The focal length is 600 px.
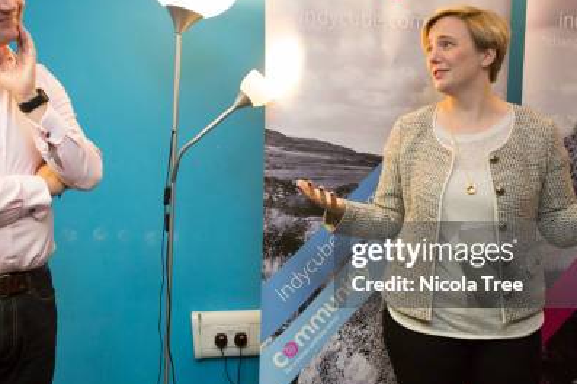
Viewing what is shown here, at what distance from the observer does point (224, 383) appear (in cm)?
246

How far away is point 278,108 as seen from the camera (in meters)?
1.99

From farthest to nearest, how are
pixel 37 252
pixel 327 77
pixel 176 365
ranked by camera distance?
1. pixel 176 365
2. pixel 327 77
3. pixel 37 252

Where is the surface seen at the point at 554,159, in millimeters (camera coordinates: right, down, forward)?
(728, -91, 1683)

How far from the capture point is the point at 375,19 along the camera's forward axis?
2.02 m

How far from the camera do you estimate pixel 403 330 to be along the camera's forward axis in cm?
172

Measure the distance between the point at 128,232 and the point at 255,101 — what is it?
77 cm

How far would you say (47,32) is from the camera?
2.14 m

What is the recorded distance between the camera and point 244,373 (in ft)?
8.10

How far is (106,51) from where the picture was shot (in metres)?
2.19

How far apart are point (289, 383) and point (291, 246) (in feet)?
1.56

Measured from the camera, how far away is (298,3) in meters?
1.96

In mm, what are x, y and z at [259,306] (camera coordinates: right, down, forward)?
(-120, 463, 2452)

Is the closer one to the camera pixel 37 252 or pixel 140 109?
pixel 37 252

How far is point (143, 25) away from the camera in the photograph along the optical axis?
2.21m

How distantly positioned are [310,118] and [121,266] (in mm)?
951

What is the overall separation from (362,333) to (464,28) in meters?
1.09

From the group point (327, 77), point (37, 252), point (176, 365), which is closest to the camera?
point (37, 252)

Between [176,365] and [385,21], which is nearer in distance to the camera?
[385,21]

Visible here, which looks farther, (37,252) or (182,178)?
(182,178)

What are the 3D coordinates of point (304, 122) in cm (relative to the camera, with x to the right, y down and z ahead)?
(5, -23, 202)

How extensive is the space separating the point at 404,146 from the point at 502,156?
0.86 feet

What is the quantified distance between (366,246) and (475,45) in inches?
29.7
